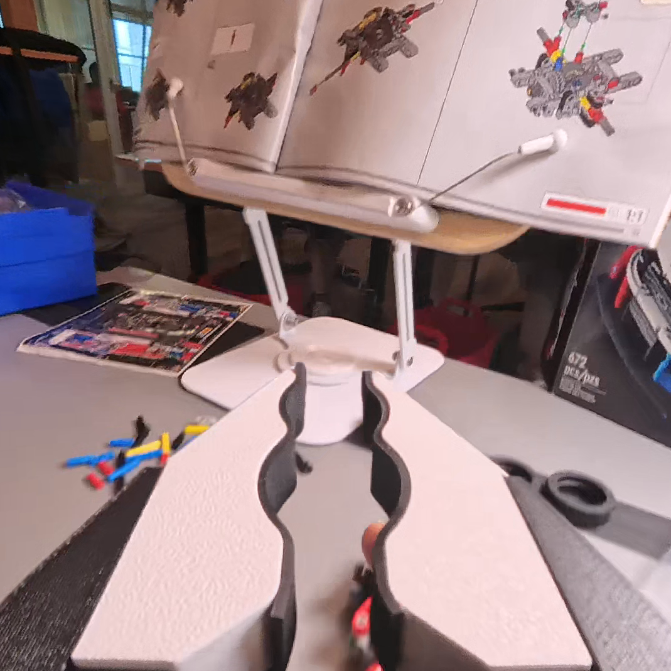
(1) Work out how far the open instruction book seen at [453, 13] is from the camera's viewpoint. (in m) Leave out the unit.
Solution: 0.332
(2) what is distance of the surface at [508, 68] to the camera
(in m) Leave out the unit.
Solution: 0.318
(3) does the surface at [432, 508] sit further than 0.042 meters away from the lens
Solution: Yes
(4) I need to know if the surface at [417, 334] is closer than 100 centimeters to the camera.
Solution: No
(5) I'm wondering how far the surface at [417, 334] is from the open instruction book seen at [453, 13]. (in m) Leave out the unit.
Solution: 1.497
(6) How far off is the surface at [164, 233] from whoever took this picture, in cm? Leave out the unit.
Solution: 377.7
